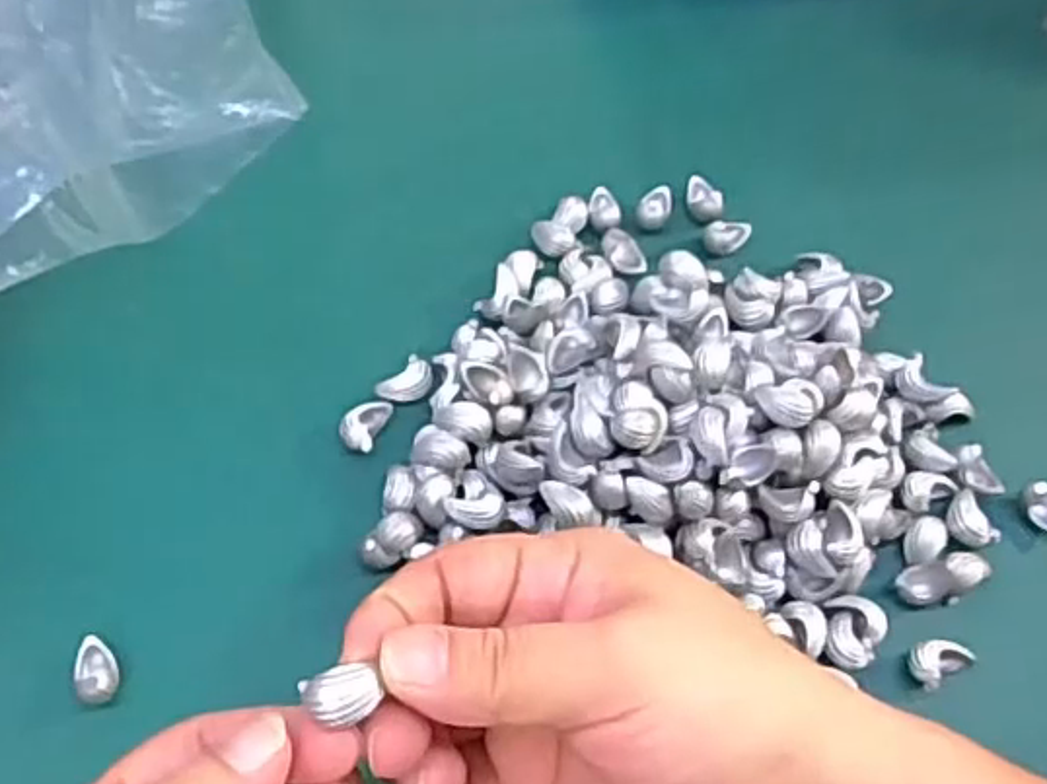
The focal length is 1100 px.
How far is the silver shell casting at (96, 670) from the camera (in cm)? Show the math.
Edge pixels: (93, 634), (93, 708)
True size: about 2.2 cm
Size in pixels = 708 - 634 = 74 px
Distance from the camera = focal length * true size / size in pixels = 1100 * 2.2 / 74 = 32.7 cm
